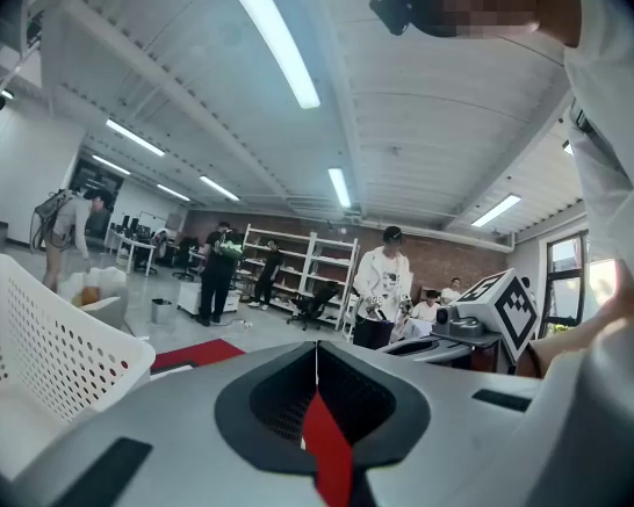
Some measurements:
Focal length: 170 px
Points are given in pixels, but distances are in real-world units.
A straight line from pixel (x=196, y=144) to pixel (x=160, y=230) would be 2.62m long.
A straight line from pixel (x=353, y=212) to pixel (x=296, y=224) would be 1.63m long.
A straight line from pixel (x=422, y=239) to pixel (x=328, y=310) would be 2.93m long.
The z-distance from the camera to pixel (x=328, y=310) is 4.06m.
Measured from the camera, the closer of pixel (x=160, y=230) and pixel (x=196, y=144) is pixel (x=196, y=144).
